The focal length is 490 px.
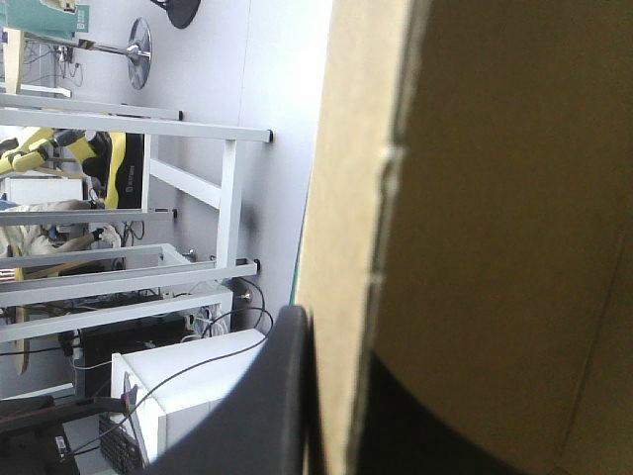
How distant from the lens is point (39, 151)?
2563 millimetres

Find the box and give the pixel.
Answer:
(495, 198)

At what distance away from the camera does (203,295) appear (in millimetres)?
1945

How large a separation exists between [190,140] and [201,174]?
0.221m

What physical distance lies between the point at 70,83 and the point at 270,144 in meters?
3.296

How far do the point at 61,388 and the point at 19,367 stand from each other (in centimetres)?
60.2

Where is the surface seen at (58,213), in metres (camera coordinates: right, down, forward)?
(-1.325, 0.001, 2.576)

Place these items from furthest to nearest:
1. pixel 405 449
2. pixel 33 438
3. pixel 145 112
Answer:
pixel 145 112
pixel 33 438
pixel 405 449

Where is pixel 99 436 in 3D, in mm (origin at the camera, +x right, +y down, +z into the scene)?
(-670, 704, 1552)

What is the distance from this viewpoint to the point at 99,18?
3612 millimetres

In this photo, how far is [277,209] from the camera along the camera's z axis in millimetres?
1821

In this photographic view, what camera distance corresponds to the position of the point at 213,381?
1.510 meters

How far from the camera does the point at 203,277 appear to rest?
1817 millimetres

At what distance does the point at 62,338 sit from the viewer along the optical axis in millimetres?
1901

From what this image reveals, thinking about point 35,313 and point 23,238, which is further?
point 23,238

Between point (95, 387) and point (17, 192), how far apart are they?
6.576 ft

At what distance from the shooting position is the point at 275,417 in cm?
7.2

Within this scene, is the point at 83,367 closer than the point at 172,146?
Yes
